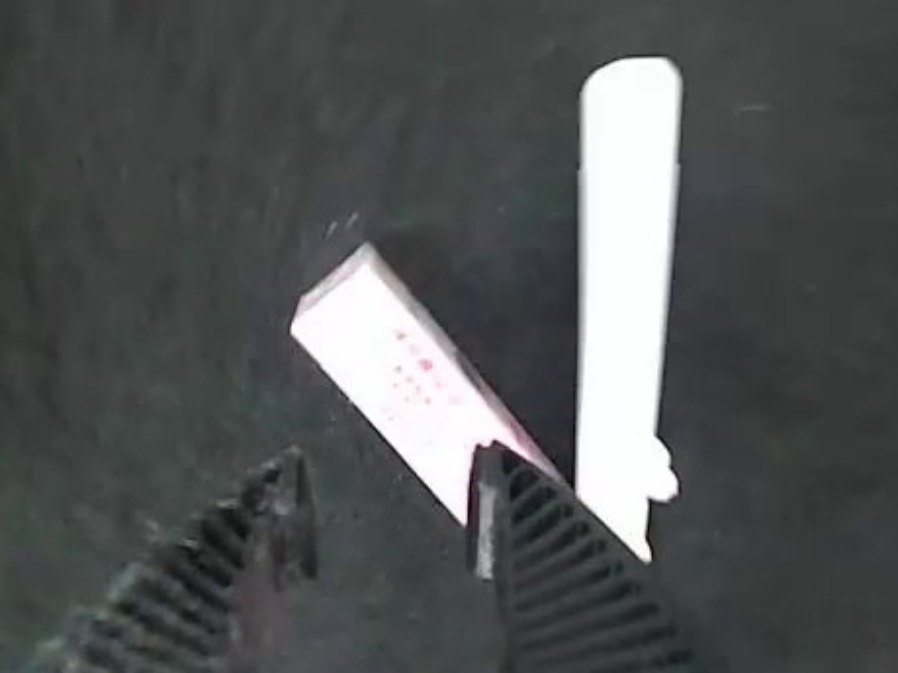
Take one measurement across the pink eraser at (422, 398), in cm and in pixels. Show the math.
Actual span ≈ 1.9 cm
Edge pixels: (380, 435), (466, 361)
Span in the image = √((466 − 380)² + (435 − 361)²) = 113 px
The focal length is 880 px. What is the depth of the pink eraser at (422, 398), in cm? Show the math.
Distance from the camera = focal length × actual span ÷ span in the image = 880 × 1.9 ÷ 113 = 14.8 cm
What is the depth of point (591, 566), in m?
0.105
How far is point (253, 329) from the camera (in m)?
0.155
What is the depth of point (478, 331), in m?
0.156
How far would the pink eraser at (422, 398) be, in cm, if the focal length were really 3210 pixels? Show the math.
Distance from the camera = focal length × actual span ÷ span in the image = 3210 × 1.9 ÷ 113 = 54.0 cm
